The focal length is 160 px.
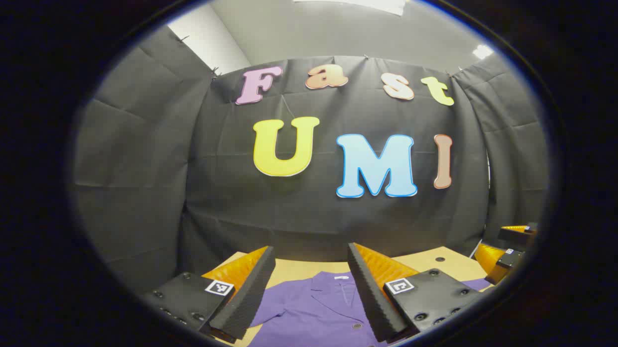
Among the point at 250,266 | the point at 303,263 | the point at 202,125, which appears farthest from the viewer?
the point at 202,125

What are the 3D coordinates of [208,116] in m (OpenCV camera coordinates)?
(-0.746, -0.481, 0.947)

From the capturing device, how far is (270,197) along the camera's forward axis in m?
0.76

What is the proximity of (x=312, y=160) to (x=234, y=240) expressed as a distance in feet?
2.17

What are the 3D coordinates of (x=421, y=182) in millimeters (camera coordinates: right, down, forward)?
(570, 51, 661)

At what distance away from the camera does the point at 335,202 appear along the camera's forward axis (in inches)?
27.90

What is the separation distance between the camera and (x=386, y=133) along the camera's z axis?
2.319 ft

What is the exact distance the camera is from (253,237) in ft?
2.42

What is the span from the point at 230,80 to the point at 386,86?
3.963 feet

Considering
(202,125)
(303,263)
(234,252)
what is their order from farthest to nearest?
(202,125) > (234,252) > (303,263)

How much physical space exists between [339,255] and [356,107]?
2.848 feet

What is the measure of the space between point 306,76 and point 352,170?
780 millimetres

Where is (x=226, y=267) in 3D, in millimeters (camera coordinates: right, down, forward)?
(-64, 82, 90)

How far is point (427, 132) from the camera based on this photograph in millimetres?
674

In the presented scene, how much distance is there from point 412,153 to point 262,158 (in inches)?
30.46

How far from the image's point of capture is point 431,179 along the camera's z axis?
65.8 centimetres

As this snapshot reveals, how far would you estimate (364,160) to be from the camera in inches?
27.44

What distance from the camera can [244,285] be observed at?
0.07 m

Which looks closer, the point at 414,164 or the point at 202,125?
the point at 414,164

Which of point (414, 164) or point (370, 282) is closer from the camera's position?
point (370, 282)

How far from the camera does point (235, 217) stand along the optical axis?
76.7 centimetres

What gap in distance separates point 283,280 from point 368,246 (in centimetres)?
43.4
